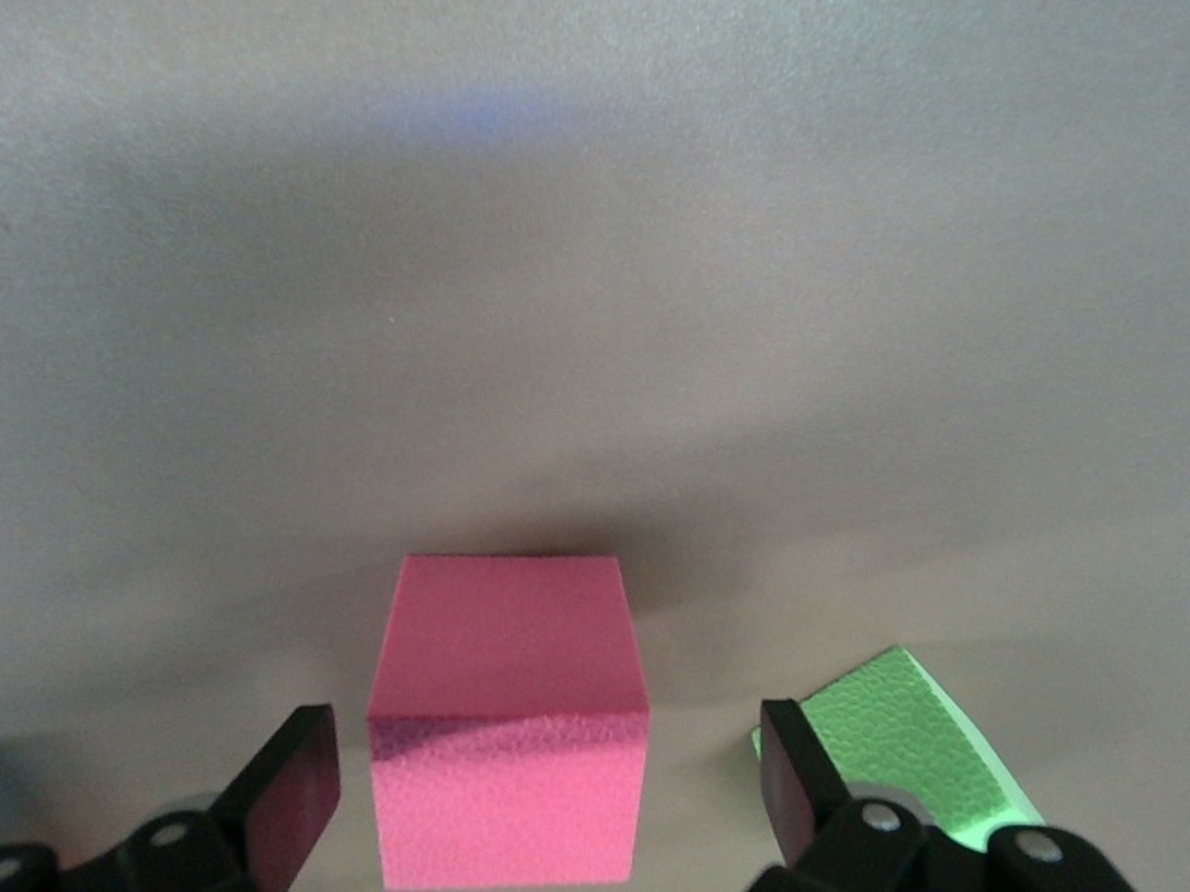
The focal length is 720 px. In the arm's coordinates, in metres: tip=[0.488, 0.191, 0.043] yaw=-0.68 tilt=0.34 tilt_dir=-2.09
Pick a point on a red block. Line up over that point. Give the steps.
Red block: pixel (506, 734)
Going straight down, the gripper lands at: (552, 710)
Error right in the image ~ -0.009 m
Error up in the image ~ 0.004 m
Image right, in the arm's axes = (cos(yaw), sin(yaw)) = (cos(-0.68), sin(-0.68)) = (0.778, -0.629)
Image up, in the arm's axes = (-sin(yaw), cos(yaw)) = (0.629, 0.778)
Move = error right * image right + error up * image up = -0.009 * (0.778, -0.629) + 0.004 * (0.629, 0.778) = (-0.004, 0.009) m
New position = tip + move = (0.488, 0.191) + (-0.004, 0.009) = (0.484, 0.200) m
Length of the move = sqrt((-0.004)**2 + 0.009**2) = 0.010 m
Lined up before moving (within 0.02 m)? 0.010 < 0.02, so yes
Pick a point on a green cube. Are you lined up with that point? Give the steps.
Green cube: pixel (912, 734)
Going straight down, the gripper lands at: (552, 710)
Error right in the image ~ 0.102 m
Error up in the image ~ -0.039 m
Image right, in the arm's axes = (cos(yaw), sin(yaw)) = (cos(-0.68), sin(-0.68)) = (0.778, -0.629)
Image up, in the arm's axes = (-sin(yaw), cos(yaw)) = (0.629, 0.778)
Move = error right * image right + error up * image up = 0.102 * (0.778, -0.629) + (-0.039) * (0.629, 0.778) = (0.055, -0.095) m
New position = tip + move = (0.488, 0.191) + (0.055, -0.095) = (0.543, 0.096) m
Length of the move = sqrt(0.055**2 + (-0.095)**2) = 0.110 m
Lined up (within 0.02 m)? 0.110 >= 0.02, so no
